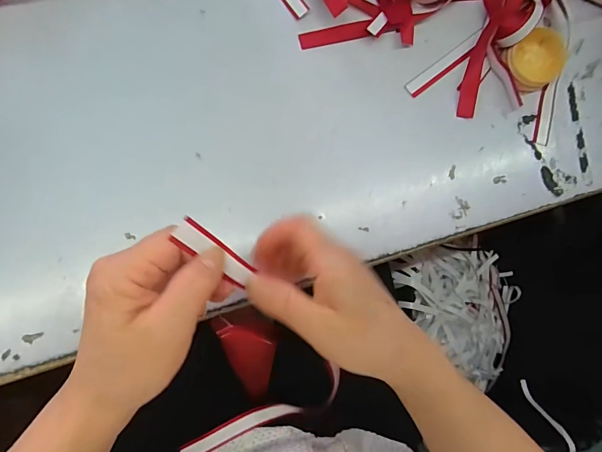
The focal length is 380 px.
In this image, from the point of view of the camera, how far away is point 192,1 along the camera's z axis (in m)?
0.353

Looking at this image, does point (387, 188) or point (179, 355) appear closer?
point (179, 355)

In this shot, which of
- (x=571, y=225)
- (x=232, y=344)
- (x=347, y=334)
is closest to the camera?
(x=347, y=334)

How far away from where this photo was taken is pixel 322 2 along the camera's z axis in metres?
0.358

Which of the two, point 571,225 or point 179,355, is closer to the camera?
point 179,355

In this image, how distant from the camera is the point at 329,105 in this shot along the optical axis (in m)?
0.355

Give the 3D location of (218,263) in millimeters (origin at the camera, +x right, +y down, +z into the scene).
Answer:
(-45, 20, 203)

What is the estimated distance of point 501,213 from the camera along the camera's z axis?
0.365 meters

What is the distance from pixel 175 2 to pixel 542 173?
389 millimetres

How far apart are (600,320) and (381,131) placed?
641 mm

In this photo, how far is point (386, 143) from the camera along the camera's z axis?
35.9cm

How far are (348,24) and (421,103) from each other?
10.2 cm

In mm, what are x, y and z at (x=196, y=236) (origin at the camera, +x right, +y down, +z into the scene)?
(-56, 6, 202)

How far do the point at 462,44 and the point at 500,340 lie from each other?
2.500 feet

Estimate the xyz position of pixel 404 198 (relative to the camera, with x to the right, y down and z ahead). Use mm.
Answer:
(98, -26, 356)

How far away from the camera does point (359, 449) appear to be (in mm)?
312

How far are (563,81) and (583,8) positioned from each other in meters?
0.099

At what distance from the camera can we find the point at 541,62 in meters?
0.371

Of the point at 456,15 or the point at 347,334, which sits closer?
the point at 347,334

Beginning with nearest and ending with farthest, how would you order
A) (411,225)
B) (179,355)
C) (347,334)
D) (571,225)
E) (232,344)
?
(179,355) < (347,334) < (411,225) < (232,344) < (571,225)

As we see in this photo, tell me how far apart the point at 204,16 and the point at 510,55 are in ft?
0.980

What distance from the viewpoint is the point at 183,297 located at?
185mm

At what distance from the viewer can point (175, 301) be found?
0.599 feet
